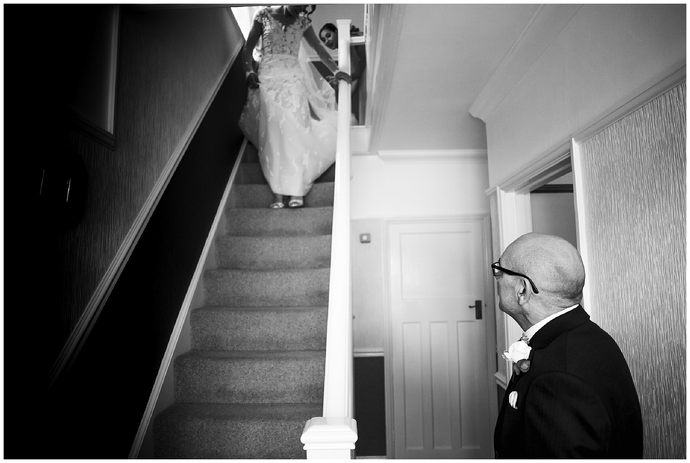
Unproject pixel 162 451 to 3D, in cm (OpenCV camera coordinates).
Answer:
(-79, 96, 187)

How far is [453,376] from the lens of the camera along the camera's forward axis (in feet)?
12.3

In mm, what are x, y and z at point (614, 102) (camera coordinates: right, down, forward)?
(902, -431, 1442)

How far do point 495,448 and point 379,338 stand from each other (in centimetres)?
264

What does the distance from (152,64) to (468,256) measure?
2.88m

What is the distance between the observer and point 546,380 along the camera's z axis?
0.90m

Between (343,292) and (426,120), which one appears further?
(426,120)

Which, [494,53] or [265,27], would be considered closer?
[494,53]

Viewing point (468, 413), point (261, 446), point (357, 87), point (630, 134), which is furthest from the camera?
point (357, 87)

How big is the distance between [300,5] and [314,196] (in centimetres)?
143

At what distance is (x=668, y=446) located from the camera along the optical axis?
1.24m

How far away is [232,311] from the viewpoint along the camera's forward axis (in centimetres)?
233

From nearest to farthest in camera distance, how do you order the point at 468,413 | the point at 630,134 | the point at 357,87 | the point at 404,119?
the point at 630,134 < the point at 404,119 < the point at 468,413 < the point at 357,87

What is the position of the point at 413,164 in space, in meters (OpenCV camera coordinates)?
(0.61, -0.60, 3.88)

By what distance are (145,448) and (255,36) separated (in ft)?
9.27

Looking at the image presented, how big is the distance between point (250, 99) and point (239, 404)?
2.19m

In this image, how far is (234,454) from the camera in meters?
1.87

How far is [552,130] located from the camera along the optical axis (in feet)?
6.28

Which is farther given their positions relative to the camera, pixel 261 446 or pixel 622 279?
pixel 261 446

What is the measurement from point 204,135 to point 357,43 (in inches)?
67.1

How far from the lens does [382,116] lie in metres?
2.83

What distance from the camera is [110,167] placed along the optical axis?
5.32 ft

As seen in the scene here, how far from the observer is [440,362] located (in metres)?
3.77
